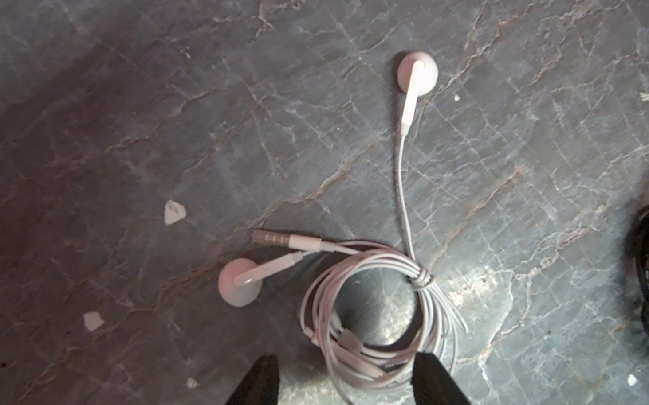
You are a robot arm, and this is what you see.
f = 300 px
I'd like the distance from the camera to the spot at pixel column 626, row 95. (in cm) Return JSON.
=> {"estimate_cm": 13.1}
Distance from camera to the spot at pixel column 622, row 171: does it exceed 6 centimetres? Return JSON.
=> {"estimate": true}
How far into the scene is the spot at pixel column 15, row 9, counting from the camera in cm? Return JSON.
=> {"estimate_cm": 12.2}
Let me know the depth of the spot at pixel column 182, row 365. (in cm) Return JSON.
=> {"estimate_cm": 12.3}
